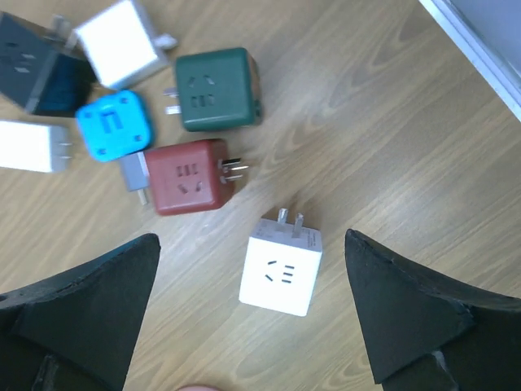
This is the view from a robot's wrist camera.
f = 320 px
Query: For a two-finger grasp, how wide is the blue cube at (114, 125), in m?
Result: It measures about 0.069 m.
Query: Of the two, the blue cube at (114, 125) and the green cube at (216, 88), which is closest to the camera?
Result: The green cube is nearer the lens.
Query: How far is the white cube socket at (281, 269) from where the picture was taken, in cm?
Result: It's about 25.8 cm away.
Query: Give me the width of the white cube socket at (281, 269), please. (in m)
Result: About 0.059 m, judging by the image.
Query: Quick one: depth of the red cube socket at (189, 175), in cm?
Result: The red cube socket at (189, 175) sits about 25.8 cm away.
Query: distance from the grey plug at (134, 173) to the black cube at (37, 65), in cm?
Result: Estimated: 11.3 cm.
